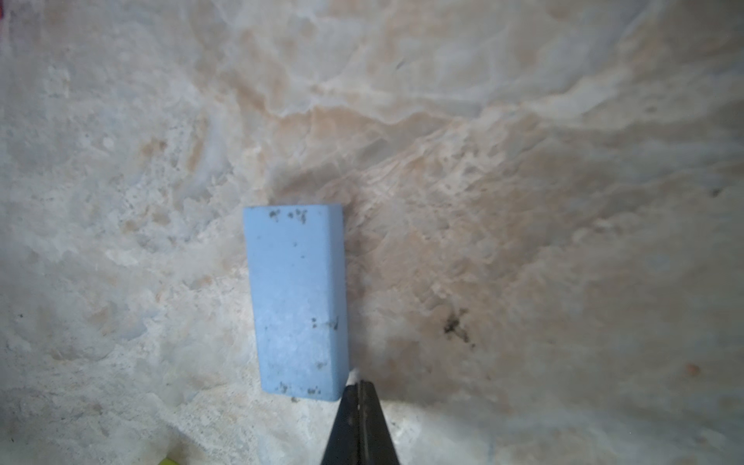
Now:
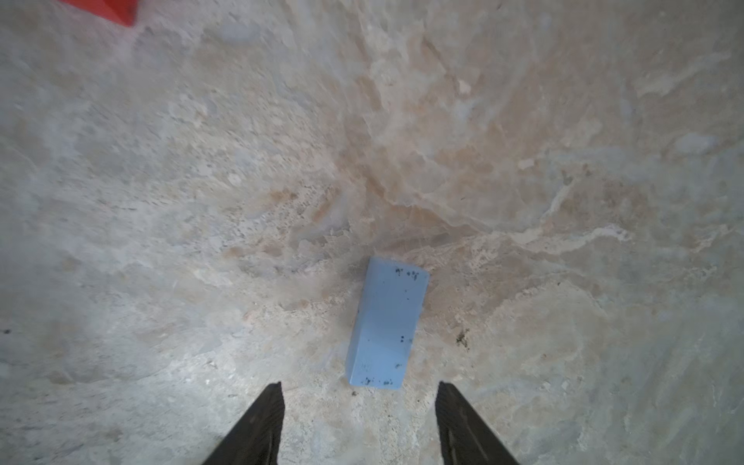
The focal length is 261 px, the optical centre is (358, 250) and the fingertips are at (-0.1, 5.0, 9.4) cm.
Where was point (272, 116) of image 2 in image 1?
[119, 51]
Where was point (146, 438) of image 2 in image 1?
[118, 415]
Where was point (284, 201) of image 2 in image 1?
[156, 154]
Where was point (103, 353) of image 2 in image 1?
[72, 335]
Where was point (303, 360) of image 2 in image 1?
[224, 351]
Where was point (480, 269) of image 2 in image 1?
[468, 194]
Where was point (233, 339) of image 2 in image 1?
[154, 323]
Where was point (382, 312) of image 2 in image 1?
[272, 283]
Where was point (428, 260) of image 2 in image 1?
[359, 194]
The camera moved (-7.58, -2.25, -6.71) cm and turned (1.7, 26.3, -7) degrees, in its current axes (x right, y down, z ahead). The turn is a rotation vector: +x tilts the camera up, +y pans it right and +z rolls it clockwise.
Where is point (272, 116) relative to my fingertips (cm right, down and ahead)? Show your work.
In image 1: (119, 51)
Lens distortion: small
Without the rotation = (119, 51) rotated by (-1.7, -26.3, 7) degrees = (-213, -173)
Parallax in x = -213 - 272 = -485 px
Pixels from centre = -213 - 358 = -571 px
Depth = (focal length * move right - pixels from centre * move ahead) / parallax = (261 * (-7.58) - (-571) * (-6.71)) / (-485) = (-1978.38 - 3831.41) / (-485) = -5809.79 / (-485) = 12.0 cm
Right of the camera: about -3.9 cm
Down from the camera: about -5.8 cm
Offset = (right, down, depth) - fingertips = (-3.9, -5.8, 12.0) - (-0.1, 5.0, 9.4) = (-3.8, -10.8, 2.6) cm
Is that point where the fingertips would close? no
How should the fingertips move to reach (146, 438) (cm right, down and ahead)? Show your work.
In image 1: (118, 415)
Lens distortion: small
Without the rotation = (118, 415) rotated by (-1.7, -26.3, 7) degrees = (-404, 544)
Parallax in x = -404 - 146 = -550 px
Pixels from centre = -404 - 358 = -762 px
Depth = (focal length * move right - pixels from centre * move ahead) / parallax = (261 * (-7.58) - (-762) * (-6.71)) / (-550) = (-1978.38 - 5113.02) / (-550) = -7091.4 / (-550) = 12.9 cm
Right of the camera: about -10.5 cm
Down from the camera: about 8.7 cm
Offset = (right, down, depth) - fingertips = (-10.5, 8.7, 12.9) - (-0.1, 5.0, 9.4) = (-10.4, 3.7, 3.5) cm
Is that point where the fingertips would close? no
